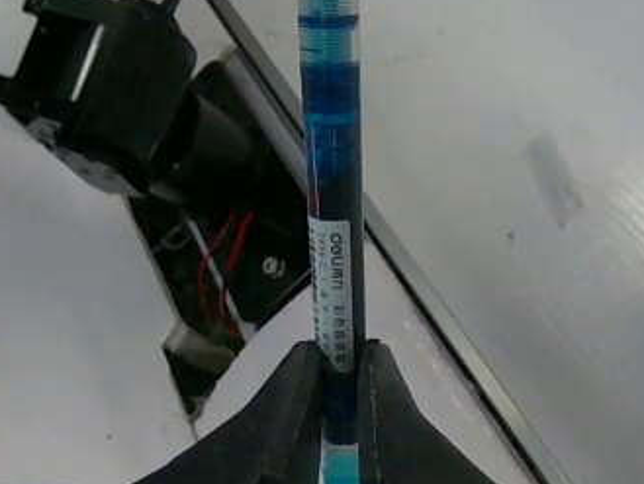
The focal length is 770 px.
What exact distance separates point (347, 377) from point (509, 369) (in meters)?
0.216

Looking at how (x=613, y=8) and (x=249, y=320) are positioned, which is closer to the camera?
(x=613, y=8)

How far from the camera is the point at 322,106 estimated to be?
12.3 cm

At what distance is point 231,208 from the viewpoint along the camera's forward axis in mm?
459

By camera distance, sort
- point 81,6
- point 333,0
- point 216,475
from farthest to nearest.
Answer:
point 81,6, point 333,0, point 216,475

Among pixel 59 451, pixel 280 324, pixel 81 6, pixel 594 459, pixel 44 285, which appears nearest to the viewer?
pixel 594 459

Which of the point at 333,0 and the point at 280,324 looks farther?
the point at 280,324

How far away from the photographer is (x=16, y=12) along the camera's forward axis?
374mm

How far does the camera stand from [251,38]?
0.536m

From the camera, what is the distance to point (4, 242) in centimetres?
62.4

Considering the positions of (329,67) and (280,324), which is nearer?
(329,67)

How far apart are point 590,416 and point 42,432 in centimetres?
36.4

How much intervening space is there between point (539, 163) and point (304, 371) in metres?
0.267

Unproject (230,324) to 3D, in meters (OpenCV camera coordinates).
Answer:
(-0.052, 0.047, 0.445)

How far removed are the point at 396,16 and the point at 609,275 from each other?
8.49 inches

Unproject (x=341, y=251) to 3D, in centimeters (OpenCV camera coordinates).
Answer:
(0.4, 0.2, 13.3)

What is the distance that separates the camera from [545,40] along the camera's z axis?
38.8 cm

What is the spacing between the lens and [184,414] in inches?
17.44

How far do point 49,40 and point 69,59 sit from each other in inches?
0.56

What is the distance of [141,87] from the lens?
37.2cm

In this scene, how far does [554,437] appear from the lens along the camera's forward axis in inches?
12.26

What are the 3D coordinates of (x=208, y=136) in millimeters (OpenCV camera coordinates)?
(-61, -57, 425)

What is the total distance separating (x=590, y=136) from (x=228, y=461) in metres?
0.306
